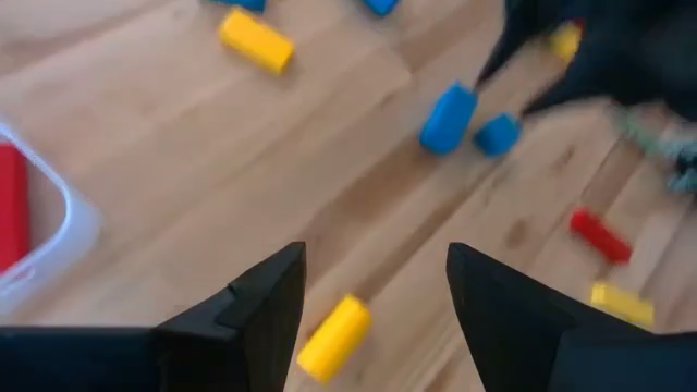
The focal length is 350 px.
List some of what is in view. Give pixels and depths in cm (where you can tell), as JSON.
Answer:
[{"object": "red block", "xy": [12, 206]}, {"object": "yellow cylinder", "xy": [335, 335], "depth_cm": 26.5}]

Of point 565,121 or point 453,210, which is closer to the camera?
point 453,210

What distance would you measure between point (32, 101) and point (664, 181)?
0.68 meters

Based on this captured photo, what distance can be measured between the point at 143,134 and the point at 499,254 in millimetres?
342

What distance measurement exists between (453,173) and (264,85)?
0.667 feet

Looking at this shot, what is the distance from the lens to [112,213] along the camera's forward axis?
0.855 feet

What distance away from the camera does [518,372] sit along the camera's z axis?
0.07m

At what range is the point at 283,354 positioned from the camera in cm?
8.1

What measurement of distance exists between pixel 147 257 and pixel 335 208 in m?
0.15

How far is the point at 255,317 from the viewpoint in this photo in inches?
2.45

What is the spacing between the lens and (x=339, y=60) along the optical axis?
34.7 cm

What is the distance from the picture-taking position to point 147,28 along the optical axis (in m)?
0.30

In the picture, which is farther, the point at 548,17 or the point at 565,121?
the point at 565,121

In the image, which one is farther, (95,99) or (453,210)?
(453,210)

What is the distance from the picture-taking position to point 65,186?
255 mm

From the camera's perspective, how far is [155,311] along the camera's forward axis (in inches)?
10.08

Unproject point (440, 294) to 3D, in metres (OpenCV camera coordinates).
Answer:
(0.083, 0.089, 0.328)

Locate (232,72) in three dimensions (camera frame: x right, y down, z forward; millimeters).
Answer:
(-105, -113, 312)
